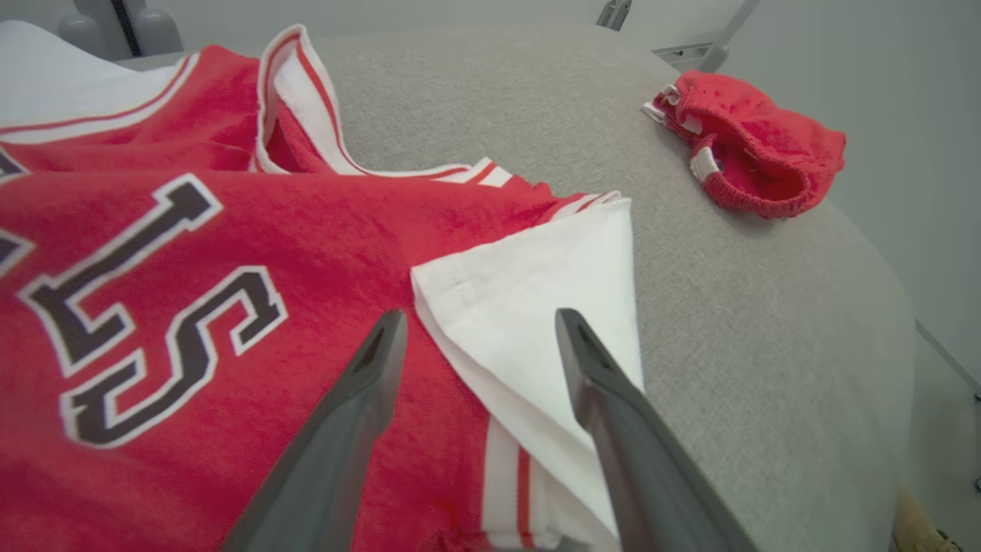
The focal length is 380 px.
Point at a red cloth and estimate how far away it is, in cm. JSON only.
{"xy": [778, 154], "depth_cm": 25.6}
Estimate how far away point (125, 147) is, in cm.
13.1
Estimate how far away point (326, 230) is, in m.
0.116
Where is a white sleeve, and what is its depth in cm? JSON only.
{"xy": [492, 290], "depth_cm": 13.3}
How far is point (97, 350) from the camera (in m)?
0.103
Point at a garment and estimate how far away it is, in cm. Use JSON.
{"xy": [202, 274], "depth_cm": 11.0}
